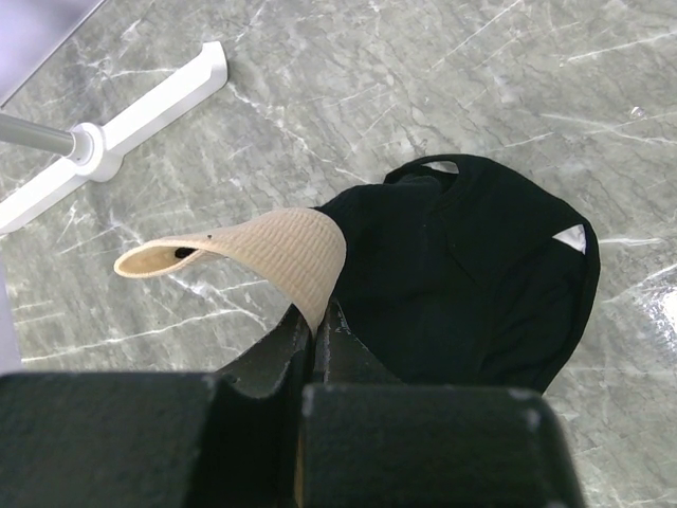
Operator: Checking: how far is the marble table near (444,85) from my camera right now?
Robot: Its depth is about 31.0 cm.
Operator: Is the spot at (207,188) less than 30 cm out from the lens?
Robot: no
Operator: Estimate the distance between the camera and the spot at (147,233).
Robot: Depth: 41.8 cm.
Operator: How much distance lies between the spot at (207,188) and the marble table near (444,85), point to point?
Robot: About 22.8 cm apart.
Operator: How far into the scene is the spot at (330,410), counting from the camera?
Robot: About 3.2 cm.
